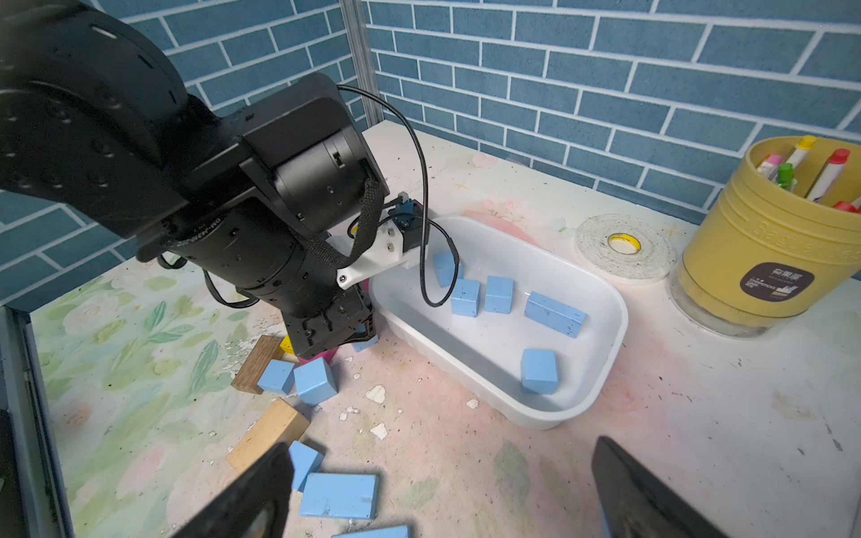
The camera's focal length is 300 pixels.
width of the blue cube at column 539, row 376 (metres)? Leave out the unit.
0.034
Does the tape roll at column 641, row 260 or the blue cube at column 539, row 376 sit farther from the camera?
tape roll
